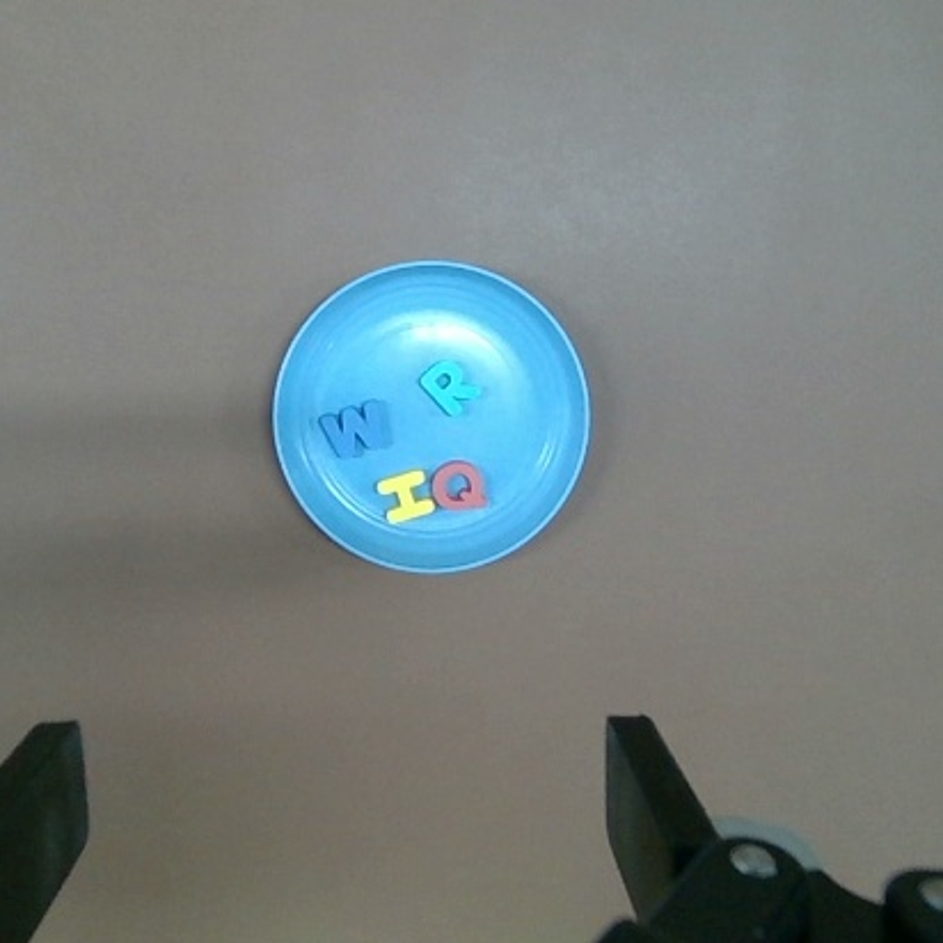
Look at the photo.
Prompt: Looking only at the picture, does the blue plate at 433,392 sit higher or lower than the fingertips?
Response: higher

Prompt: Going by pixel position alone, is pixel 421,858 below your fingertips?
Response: yes

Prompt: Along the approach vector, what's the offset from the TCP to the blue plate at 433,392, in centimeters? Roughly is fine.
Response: 41

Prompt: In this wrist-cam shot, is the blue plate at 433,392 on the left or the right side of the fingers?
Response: right

